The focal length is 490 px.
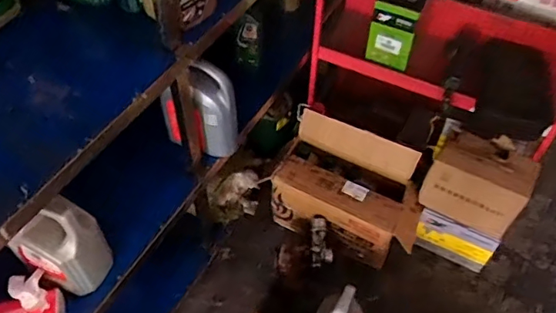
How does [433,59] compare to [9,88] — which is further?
[433,59]

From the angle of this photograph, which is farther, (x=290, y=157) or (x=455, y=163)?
(x=290, y=157)

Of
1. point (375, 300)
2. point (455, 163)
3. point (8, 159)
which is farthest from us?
point (375, 300)

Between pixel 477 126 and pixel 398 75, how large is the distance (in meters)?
0.308

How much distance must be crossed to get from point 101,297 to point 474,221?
1120 mm

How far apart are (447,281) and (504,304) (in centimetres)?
19.3

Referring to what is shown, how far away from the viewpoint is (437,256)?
1.746 meters

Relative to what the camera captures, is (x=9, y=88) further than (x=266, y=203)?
No

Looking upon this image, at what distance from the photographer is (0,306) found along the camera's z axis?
1.032m

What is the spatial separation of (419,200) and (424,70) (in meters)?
0.465

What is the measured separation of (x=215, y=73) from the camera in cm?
120.0

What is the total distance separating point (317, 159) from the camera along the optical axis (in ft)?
5.844

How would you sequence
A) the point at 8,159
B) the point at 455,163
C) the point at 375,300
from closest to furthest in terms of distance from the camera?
1. the point at 8,159
2. the point at 455,163
3. the point at 375,300

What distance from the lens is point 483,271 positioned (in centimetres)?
170.2

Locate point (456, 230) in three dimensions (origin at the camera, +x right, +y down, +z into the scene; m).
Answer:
(0.589, 0.246, 1.628)

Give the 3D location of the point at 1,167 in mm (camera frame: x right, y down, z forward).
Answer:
(-544, 22, 971)

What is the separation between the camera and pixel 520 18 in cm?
161.6

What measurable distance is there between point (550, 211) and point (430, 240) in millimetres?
530

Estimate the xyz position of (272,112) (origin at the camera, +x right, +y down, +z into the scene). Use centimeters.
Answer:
(-2.0, -15.6, 173.1)

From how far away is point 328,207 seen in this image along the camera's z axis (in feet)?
5.210

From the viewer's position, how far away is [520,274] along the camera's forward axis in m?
1.704

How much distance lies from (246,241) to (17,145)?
906 mm

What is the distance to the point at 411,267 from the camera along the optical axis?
5.600ft
